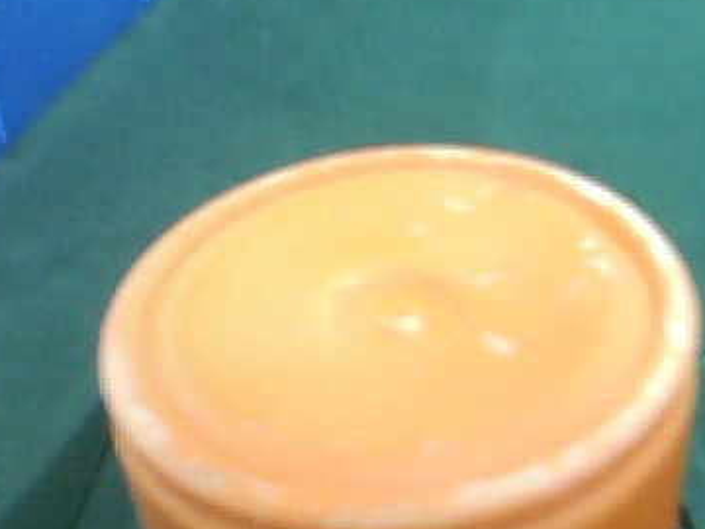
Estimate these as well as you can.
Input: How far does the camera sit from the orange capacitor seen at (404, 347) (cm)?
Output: 7.9 cm
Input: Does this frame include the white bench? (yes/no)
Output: no
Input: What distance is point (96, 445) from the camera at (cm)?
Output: 9.4 cm
